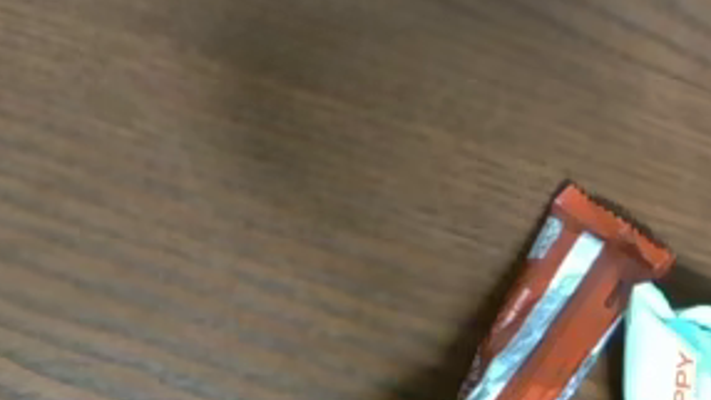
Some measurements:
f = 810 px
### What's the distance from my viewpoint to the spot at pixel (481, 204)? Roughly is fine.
Approximately 12 in

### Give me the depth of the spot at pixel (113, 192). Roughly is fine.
Approximately 12 in

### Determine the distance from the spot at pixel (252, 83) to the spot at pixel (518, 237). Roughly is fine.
Approximately 5 in

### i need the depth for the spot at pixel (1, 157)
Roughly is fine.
Approximately 12 in

